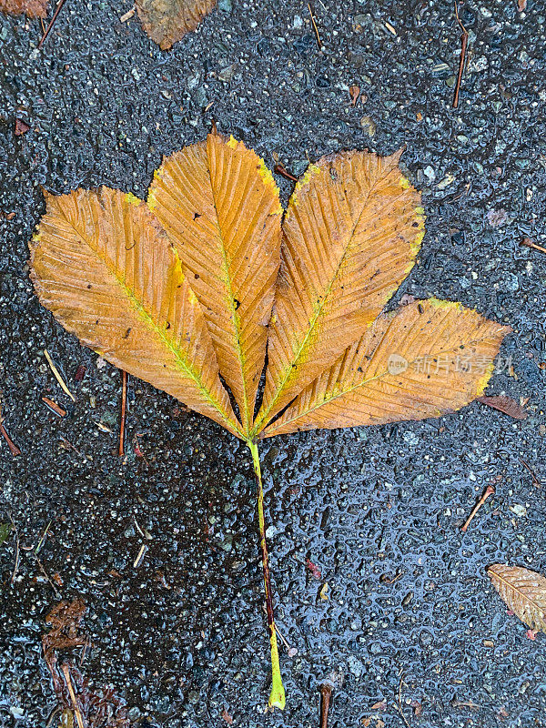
The leaf stem at (276,667) — depth?
0.321 m
Could you check if the leaf midrib at (231,299) is closer to the camera than 0.1 m? Return a boolean.
false
Between the small brown twig at (123,412) and the leaf midrib at (231,299), how far is it?
0.081 m
Tell me the distance from the camera to the small brown twig at (123,412).
0.334 m
